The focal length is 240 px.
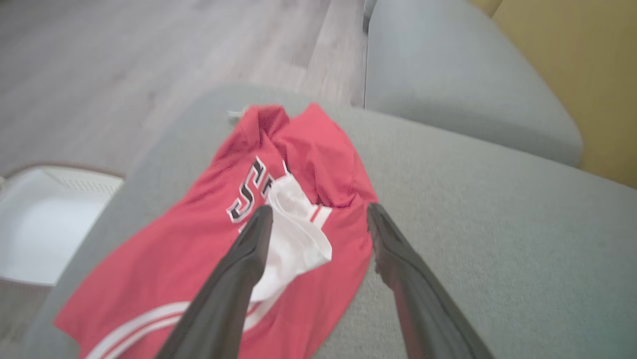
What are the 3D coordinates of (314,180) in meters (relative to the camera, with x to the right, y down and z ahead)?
(-0.004, -0.010, 0.257)

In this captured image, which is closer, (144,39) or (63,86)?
(63,86)

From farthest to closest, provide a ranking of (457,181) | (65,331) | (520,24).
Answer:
1. (520,24)
2. (457,181)
3. (65,331)

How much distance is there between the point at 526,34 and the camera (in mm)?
990

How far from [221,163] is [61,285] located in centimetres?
18.2

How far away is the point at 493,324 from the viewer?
0.237 meters

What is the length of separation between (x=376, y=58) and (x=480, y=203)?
2.443 feet

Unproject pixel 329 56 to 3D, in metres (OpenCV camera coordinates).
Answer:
(0.058, -0.727, 1.307)

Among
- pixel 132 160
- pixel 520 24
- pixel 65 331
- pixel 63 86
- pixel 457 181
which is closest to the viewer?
pixel 65 331

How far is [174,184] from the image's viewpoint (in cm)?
27.3

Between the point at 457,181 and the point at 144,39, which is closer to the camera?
the point at 457,181

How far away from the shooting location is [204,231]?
223 millimetres

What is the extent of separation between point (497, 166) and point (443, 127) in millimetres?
238

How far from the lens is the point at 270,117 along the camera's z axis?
27.2 cm

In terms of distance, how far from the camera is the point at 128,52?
981 mm

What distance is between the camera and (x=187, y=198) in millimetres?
234

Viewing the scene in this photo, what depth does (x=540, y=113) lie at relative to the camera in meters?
0.620

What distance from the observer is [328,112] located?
0.401 m

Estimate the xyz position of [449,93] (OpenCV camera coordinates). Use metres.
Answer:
(0.320, -0.237, 0.587)

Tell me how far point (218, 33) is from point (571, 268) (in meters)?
1.519

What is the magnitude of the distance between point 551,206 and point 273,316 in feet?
1.413

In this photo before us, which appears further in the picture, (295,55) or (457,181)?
(295,55)

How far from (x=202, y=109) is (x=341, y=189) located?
250 millimetres
